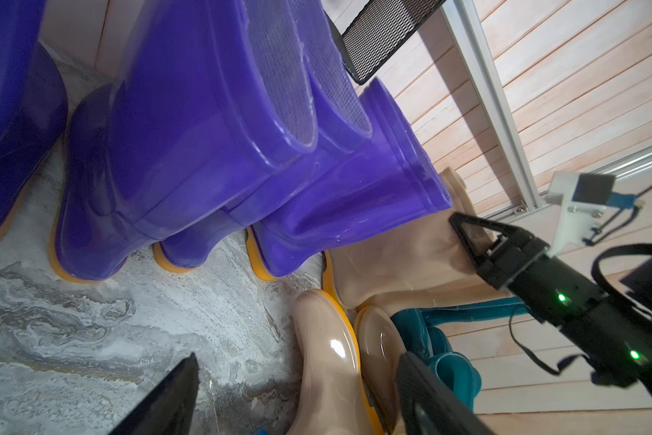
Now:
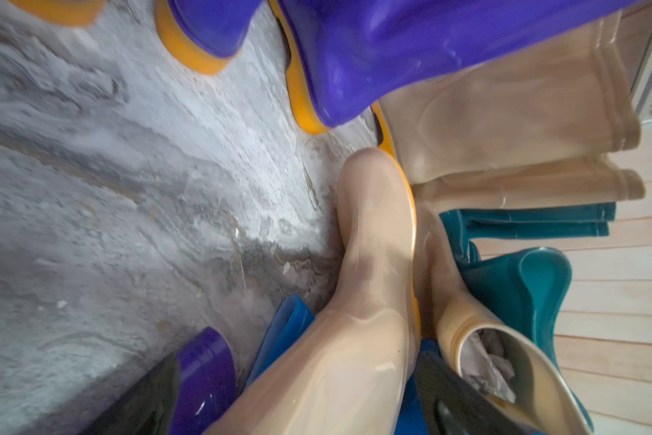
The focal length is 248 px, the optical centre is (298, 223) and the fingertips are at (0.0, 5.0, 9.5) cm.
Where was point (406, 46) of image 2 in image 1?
[314, 237]
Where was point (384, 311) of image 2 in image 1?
[330, 432]
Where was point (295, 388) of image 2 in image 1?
out of view
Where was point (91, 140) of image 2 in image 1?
[110, 349]
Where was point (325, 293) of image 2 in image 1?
[292, 417]
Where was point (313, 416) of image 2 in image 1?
out of view
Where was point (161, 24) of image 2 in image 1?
[156, 254]
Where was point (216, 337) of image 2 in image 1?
out of view
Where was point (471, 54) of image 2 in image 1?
[353, 239]
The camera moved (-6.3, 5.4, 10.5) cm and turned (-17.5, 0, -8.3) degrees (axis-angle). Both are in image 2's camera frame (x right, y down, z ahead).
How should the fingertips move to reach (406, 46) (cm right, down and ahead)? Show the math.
Match in image 1: (314, 237)
Lens distortion: small, but non-square pixels can throw off triangulation
Estimated depth ≈ 19.5 cm
Right of the camera ≈ 8.6 cm
Down from the camera ≈ -13.1 cm
Offset = (right, down, depth) − fingertips = (8.6, -13.1, 19.5) − (0.0, 5.0, 9.5) = (8.6, -18.1, 10.0) cm
Would closing now pinch that exact spot? no
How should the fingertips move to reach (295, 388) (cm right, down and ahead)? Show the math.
Match in image 1: out of view, so can't triangulate
Estimated depth ≈ 12.2 cm
Right of the camera ≈ -0.1 cm
Down from the camera ≈ 7.6 cm
Offset = (right, down, depth) − fingertips = (-0.1, 7.6, 12.2) − (0.0, 5.0, 9.5) = (-0.1, 2.6, 2.7) cm
Would closing now pinch that exact spot? no
